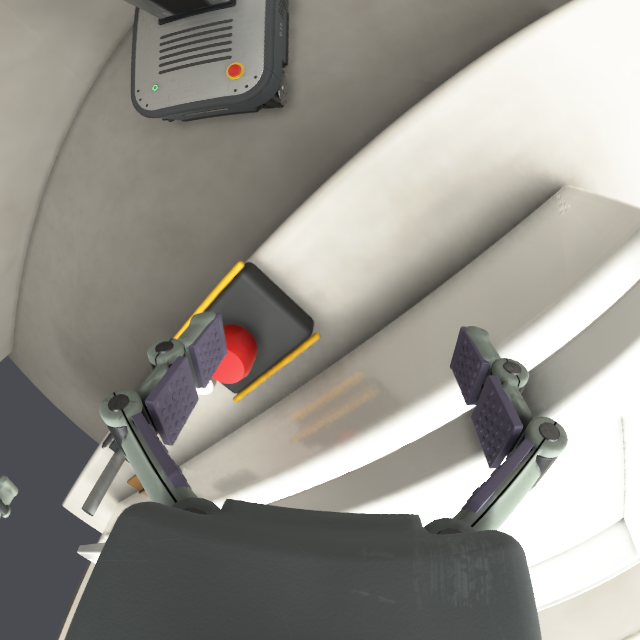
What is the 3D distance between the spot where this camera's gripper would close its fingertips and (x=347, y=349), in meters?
0.221

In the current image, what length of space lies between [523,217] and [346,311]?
8.44 inches

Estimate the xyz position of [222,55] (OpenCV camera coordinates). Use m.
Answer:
(-0.237, -0.643, 0.550)

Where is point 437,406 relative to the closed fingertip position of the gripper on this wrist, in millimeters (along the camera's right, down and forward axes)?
(75, 53, 68)

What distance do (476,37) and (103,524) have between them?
236.0 centimetres

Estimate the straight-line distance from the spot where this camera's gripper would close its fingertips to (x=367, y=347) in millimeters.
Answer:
193

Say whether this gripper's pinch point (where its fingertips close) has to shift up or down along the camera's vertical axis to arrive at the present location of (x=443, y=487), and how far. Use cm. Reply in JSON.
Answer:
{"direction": "down", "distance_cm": 6.3}

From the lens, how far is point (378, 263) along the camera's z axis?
0.305m

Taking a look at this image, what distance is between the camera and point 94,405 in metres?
1.656

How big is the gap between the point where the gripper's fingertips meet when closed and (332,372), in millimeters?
213

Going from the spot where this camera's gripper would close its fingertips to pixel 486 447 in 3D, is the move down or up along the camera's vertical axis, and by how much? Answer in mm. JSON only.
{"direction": "down", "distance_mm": 35}

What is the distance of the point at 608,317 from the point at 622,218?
139 millimetres

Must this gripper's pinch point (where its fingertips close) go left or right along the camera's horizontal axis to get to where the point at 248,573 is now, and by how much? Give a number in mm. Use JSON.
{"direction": "left", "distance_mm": 19}

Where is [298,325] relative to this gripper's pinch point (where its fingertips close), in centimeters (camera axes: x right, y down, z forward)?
(-3.0, -0.3, 17.3)

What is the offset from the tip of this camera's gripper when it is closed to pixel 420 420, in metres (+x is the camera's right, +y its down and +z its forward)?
(0.065, 0.065, 0.075)

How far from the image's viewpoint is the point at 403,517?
0.049 m

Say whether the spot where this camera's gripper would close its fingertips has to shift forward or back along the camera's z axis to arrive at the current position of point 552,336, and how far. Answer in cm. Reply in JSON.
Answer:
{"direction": "forward", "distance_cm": 3.1}

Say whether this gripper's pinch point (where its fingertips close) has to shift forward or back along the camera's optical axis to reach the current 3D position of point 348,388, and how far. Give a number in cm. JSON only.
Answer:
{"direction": "forward", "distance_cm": 15.8}

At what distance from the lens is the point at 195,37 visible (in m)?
0.521

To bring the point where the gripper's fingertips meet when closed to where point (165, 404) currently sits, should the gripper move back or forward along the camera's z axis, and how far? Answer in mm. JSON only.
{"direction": "back", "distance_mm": 46}
